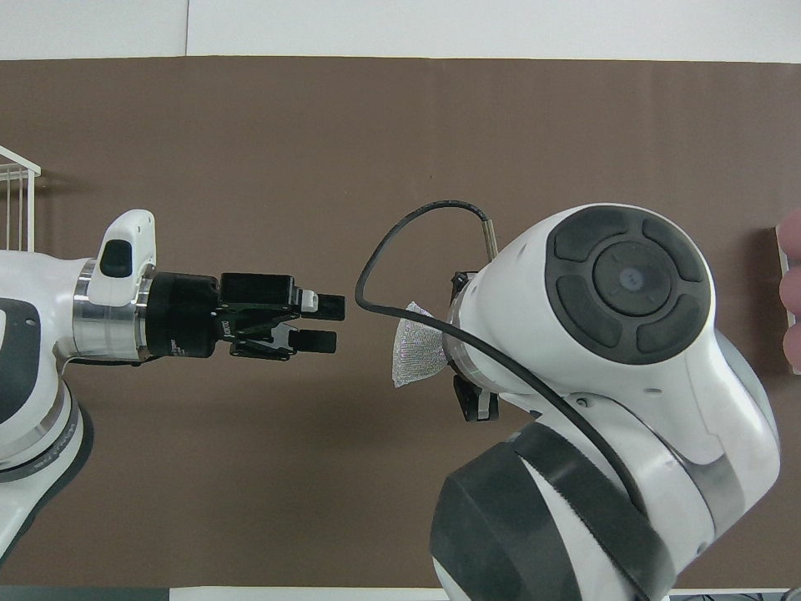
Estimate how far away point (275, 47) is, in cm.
89.9
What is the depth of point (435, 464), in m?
0.83
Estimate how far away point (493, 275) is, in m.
0.28
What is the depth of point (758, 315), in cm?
84.9
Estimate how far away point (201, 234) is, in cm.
86.9
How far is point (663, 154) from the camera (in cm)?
88.3
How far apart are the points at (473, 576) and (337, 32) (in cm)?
87.1
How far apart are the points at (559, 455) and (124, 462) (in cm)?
76.5
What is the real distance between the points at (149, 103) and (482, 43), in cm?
52.9
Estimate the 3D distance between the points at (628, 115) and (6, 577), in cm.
113.8
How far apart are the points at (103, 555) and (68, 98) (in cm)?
68.9
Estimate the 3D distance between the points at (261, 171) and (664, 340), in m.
0.78
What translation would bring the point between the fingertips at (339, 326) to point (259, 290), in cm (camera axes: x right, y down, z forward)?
-5.3, -3.3, -7.8
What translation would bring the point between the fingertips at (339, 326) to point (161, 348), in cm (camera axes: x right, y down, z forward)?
-14.3, 1.6, -5.4
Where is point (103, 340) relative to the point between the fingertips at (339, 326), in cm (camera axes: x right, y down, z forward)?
-18.2, 0.8, -7.3
